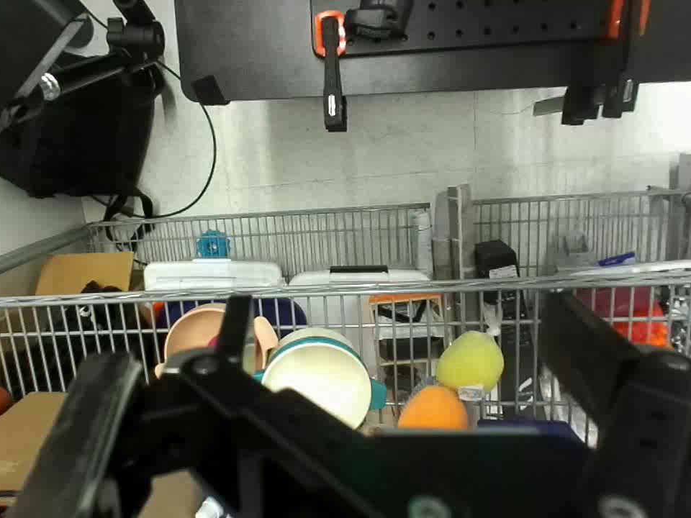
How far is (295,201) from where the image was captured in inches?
52.04

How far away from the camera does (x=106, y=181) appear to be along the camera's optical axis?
1146 mm

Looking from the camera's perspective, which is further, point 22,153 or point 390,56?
point 22,153

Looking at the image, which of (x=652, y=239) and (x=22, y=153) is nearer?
(x=22, y=153)

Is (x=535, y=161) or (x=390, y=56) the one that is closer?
(x=390, y=56)

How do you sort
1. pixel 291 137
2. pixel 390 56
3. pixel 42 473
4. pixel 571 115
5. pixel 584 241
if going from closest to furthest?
pixel 42 473, pixel 390 56, pixel 571 115, pixel 584 241, pixel 291 137

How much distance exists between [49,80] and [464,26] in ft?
1.210

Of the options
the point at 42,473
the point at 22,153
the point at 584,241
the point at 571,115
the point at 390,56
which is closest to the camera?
the point at 42,473

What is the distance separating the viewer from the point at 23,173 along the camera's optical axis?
0.945 meters

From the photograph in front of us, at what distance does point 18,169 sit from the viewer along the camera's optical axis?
95.2 centimetres

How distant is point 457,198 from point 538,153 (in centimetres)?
29.9

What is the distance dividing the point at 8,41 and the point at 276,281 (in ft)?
2.776

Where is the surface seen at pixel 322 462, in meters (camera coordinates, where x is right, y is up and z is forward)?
(-0.004, -0.032, 0.082)

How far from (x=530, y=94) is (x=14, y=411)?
118.2 centimetres

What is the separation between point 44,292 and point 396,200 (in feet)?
2.684

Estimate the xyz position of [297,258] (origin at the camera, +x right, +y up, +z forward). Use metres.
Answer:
(-0.120, 0.001, 1.305)

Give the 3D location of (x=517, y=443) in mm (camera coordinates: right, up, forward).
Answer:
(31, -33, 98)

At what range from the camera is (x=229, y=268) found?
1.081 m

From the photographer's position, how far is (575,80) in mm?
528

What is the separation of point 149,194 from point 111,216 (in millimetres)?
112

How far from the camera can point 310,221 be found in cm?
128.6

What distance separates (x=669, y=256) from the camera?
1.225 m

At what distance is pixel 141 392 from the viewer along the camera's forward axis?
0.355 feet
